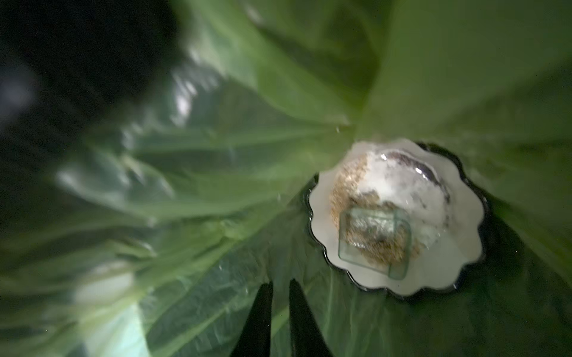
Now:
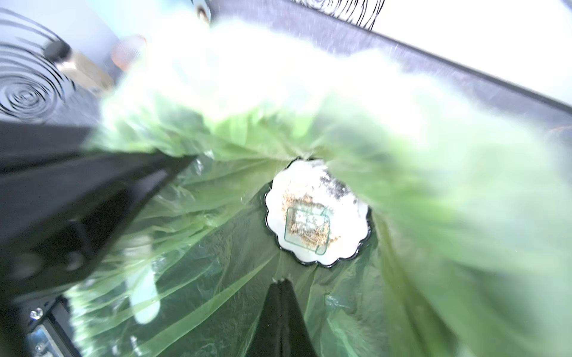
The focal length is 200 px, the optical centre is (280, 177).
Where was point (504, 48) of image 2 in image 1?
out of view
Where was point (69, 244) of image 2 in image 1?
moved
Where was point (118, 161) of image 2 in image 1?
moved
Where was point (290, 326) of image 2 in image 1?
on the gripper
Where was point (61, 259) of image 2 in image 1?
moved
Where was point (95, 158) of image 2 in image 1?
moved
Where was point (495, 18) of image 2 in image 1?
out of view
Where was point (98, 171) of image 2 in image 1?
moved
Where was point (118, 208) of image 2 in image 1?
moved
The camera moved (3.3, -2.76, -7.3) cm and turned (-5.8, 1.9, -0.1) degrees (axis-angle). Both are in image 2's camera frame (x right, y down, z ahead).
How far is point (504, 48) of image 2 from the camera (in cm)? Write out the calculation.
Match in image 1: out of view, so can't triangulate
Estimated depth ≈ 34.4 cm
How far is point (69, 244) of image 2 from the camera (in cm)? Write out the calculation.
Match in image 1: it moved, so can't triangulate
Estimated depth ≈ 7.7 cm
